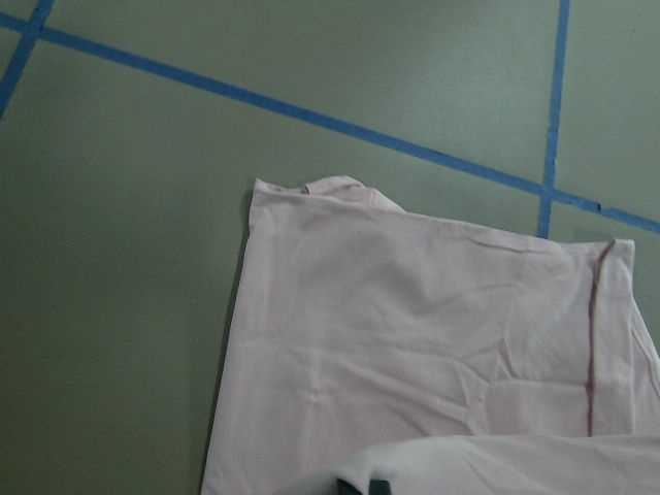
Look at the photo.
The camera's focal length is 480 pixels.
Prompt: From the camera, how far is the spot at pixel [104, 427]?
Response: ~0.290 metres

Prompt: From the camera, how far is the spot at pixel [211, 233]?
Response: ~0.327 metres

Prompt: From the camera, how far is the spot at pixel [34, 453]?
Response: ~0.281 metres

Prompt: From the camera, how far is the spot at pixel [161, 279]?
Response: ~0.315 metres

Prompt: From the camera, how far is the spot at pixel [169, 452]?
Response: ~0.294 metres

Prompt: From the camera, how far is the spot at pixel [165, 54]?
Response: ~0.350 metres

